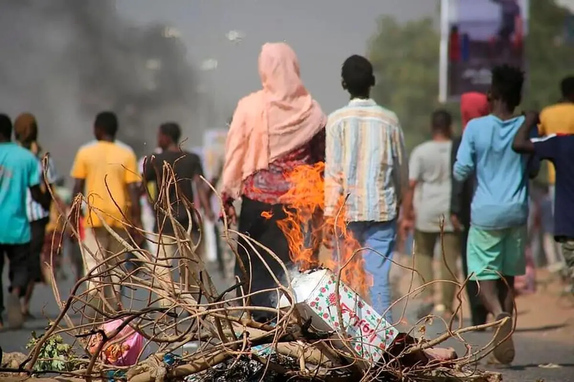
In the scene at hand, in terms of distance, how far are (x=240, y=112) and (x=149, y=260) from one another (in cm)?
499

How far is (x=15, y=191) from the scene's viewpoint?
20891 millimetres

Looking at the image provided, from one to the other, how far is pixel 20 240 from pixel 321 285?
9.70m

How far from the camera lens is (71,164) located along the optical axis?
61.2 metres

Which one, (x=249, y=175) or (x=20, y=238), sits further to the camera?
(x=20, y=238)

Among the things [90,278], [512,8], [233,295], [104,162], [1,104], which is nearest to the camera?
[90,278]

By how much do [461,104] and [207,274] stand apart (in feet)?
29.9

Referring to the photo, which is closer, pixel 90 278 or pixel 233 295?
pixel 90 278

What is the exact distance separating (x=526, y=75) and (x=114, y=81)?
30.8 meters

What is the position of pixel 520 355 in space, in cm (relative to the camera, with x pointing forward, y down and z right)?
(1800, 130, 184)

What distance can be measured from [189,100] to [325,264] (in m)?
49.4

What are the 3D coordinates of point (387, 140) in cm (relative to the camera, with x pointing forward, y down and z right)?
(1622, -36, 71)

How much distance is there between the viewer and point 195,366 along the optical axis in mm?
11164

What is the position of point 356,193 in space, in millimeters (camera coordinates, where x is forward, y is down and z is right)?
(16125, 15, 492)

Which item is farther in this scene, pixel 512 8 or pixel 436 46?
pixel 436 46

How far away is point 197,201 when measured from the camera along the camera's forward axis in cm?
3011

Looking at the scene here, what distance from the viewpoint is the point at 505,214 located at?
1667 centimetres

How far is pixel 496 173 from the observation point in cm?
1681

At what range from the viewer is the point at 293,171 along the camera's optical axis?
16.3m

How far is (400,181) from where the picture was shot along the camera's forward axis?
54.1ft

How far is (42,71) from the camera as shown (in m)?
63.9

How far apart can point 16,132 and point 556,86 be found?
42798 mm

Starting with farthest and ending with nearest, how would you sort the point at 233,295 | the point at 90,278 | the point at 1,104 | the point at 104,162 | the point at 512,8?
1. the point at 1,104
2. the point at 512,8
3. the point at 104,162
4. the point at 233,295
5. the point at 90,278
